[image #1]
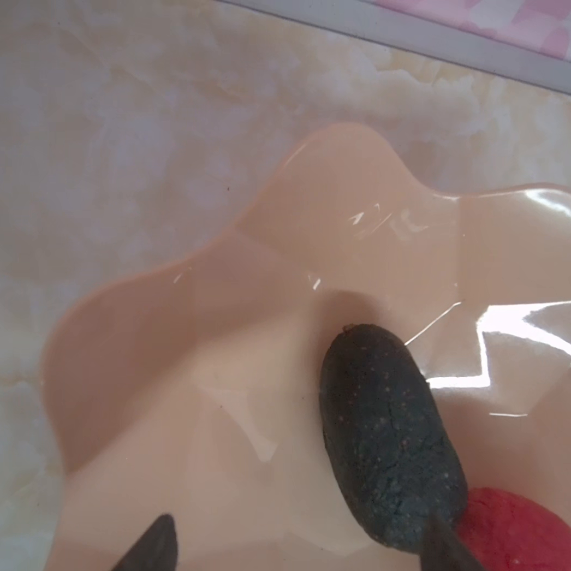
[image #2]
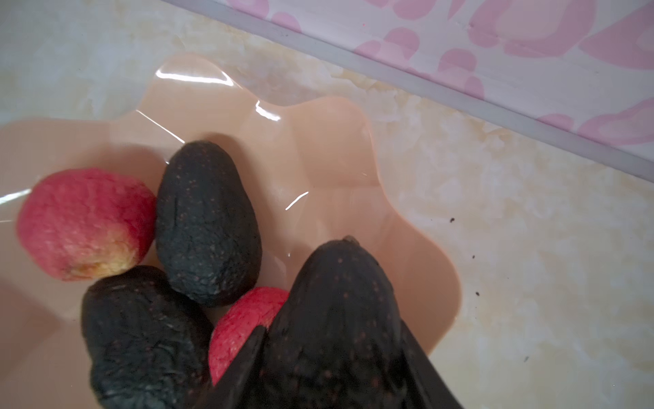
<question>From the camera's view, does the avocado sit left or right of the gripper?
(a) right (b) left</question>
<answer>b</answer>
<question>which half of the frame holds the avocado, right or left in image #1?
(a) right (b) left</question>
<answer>a</answer>
